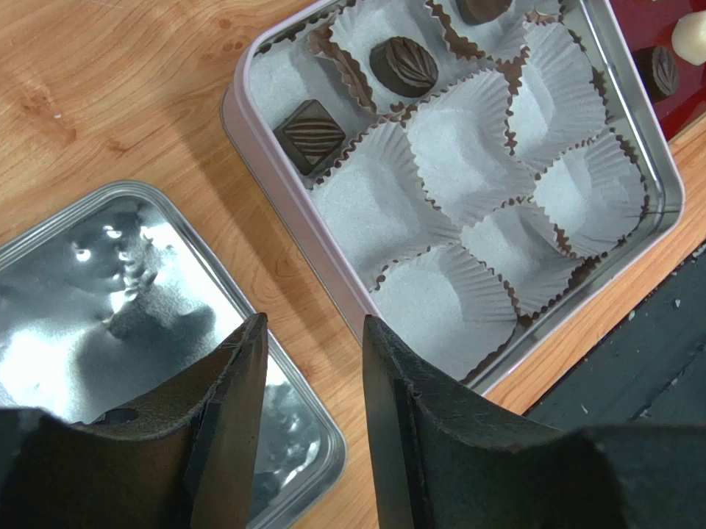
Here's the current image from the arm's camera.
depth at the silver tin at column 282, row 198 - 0.213 m
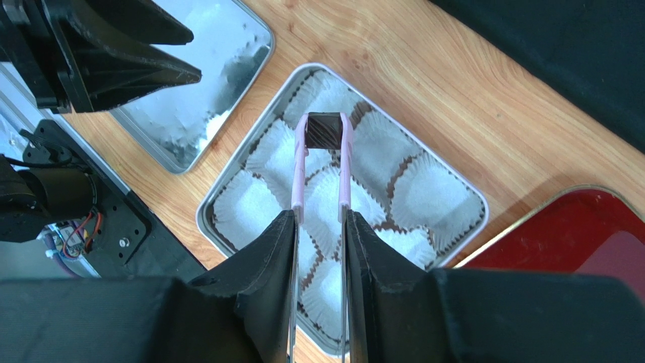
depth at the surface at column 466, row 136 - 0.275 m
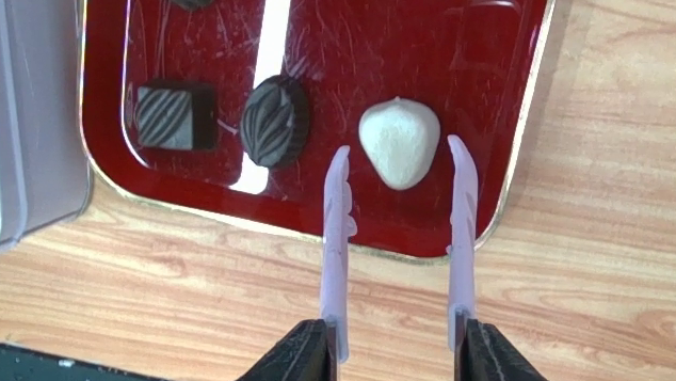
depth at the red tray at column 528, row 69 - 0.241 m
